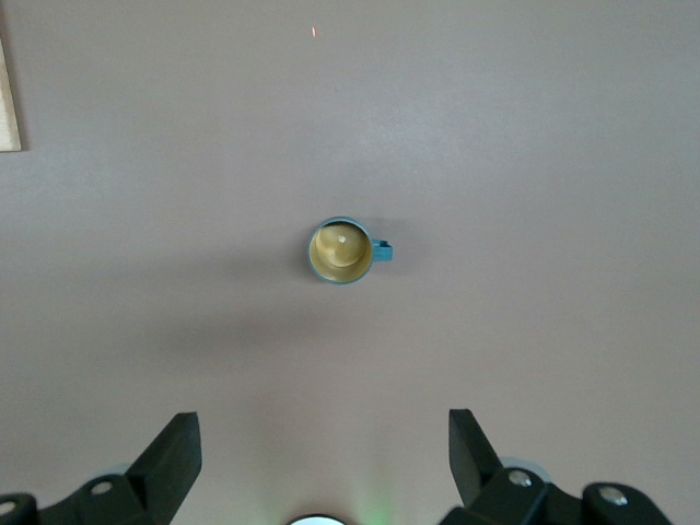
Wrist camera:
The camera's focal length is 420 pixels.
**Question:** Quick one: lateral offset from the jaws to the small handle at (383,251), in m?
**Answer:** 0.057 metres right

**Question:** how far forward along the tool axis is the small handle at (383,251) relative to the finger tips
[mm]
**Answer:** 422 millimetres

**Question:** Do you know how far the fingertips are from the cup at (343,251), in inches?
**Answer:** 17.4 inches

